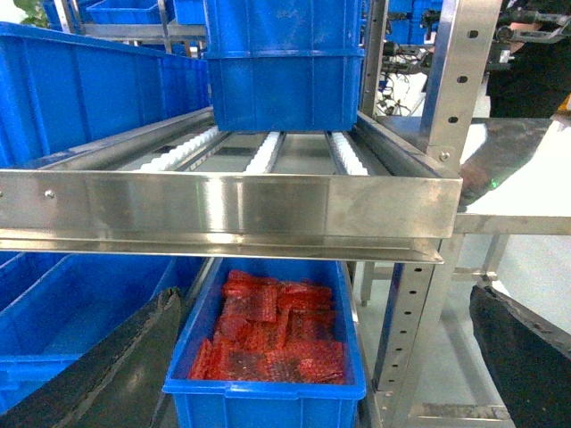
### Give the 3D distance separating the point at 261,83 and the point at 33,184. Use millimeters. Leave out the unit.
527

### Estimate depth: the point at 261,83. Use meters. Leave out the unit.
0.789

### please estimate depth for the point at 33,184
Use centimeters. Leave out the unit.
38.7

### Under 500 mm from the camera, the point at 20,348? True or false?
False.

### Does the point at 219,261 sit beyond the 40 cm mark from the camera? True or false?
True.

